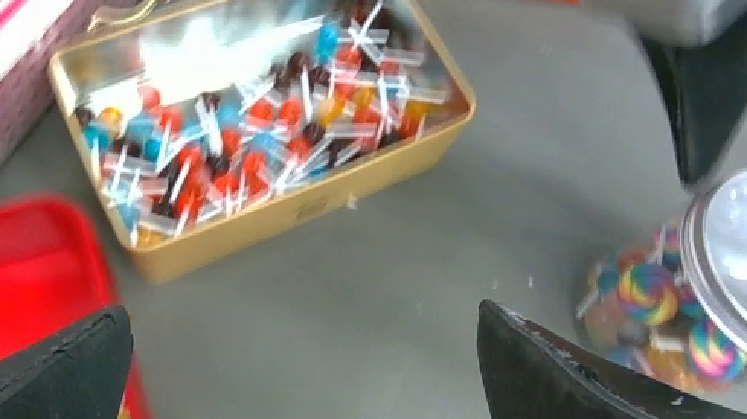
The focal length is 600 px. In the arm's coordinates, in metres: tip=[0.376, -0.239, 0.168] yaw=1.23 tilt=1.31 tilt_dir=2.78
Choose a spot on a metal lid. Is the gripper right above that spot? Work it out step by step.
Metal lid: pixel (727, 233)
Where the gripper would land: (280, 415)
Gap right in the picture: about 0.171 m
Gap up in the picture: about 0.056 m
Picture right, in the arm's axes = (cos(yaw), sin(yaw)) = (cos(1.23), sin(1.23)) = (0.334, 0.942)
Picture up, in the arm's axes = (-sin(yaw), cos(yaw)) = (-0.942, 0.334)
Move = gap right * picture right + gap up * picture up = 0.171 * (0.334, 0.942) + 0.056 * (-0.942, 0.334) = (0.004, 0.180) m
Target = tip + move = (0.376, -0.239) + (0.004, 0.180) = (0.380, -0.059) m
Length of the move = sqrt(0.004^2 + 0.180^2) = 0.180 m
Lined up (within 0.02 m)? 0.180 >= 0.02, so no
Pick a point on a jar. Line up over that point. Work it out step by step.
Jar: pixel (677, 308)
Where the gripper would land: (280, 415)
Gap right in the picture: about 0.168 m
Gap up in the picture: about 0.037 m
Picture right, in the arm's axes = (cos(yaw), sin(yaw)) = (cos(1.23), sin(1.23)) = (0.334, 0.942)
Picture up, in the arm's axes = (-sin(yaw), cos(yaw)) = (-0.942, 0.334)
Move = gap right * picture right + gap up * picture up = 0.168 * (0.334, 0.942) + 0.037 * (-0.942, 0.334) = (0.021, 0.171) m
Target = tip + move = (0.376, -0.239) + (0.021, 0.171) = (0.397, -0.068) m
Length of the move = sqrt(0.021^2 + 0.171^2) = 0.172 m
Lined up before the move (within 0.02 m)? 0.172 >= 0.02, so no
